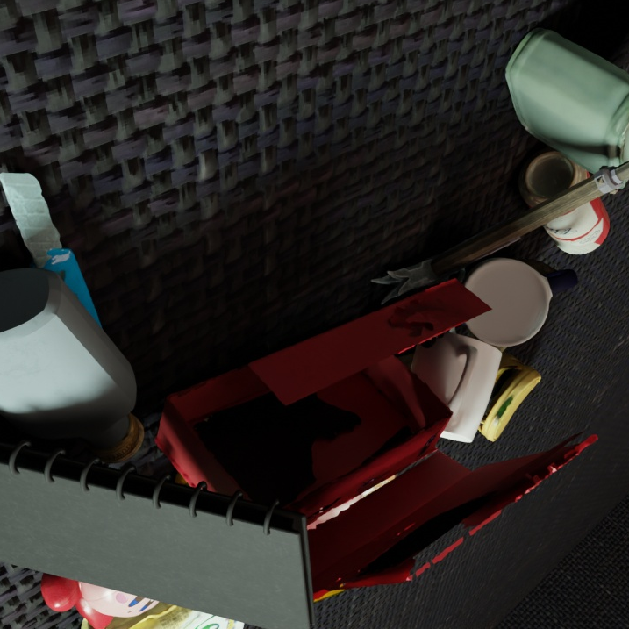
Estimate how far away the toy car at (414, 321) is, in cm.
72.9
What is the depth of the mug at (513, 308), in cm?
75.7
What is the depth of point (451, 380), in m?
0.703
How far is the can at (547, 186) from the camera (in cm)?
84.3
